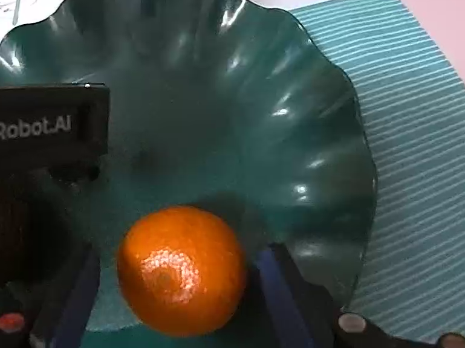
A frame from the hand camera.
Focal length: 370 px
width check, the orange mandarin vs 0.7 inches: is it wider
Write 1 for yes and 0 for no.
1
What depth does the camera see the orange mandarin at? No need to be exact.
Around 4 inches.
